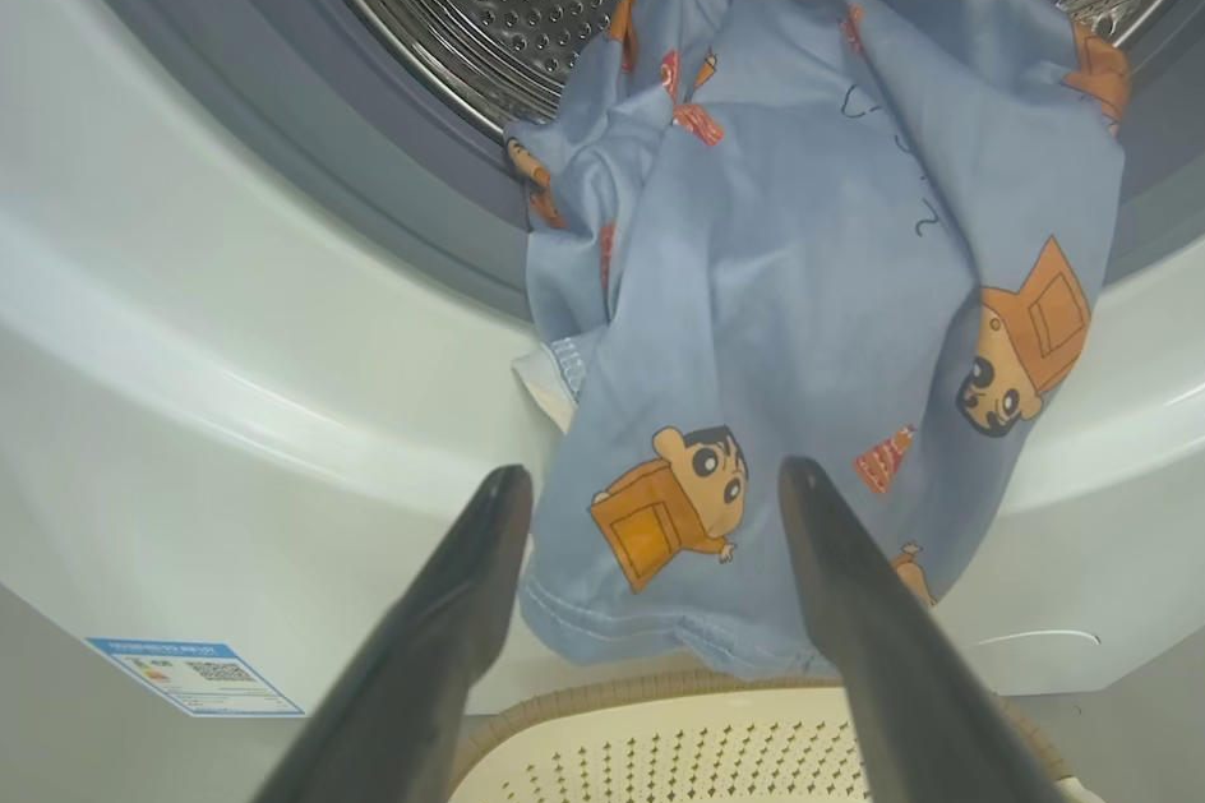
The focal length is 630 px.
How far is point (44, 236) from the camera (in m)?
0.15
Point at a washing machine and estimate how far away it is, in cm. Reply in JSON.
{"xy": [193, 331], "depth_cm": 17.5}
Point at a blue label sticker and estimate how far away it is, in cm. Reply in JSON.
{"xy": [193, 672], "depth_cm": 28.5}
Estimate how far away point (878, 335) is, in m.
0.16
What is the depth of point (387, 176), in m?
0.15
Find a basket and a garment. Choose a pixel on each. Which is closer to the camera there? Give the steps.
Basket: pixel (675, 755), depth ≈ 32.0 cm
Garment: pixel (822, 158), depth ≈ 16.3 cm
Comparison: 16.3 < 32.0
Closer to the camera: garment
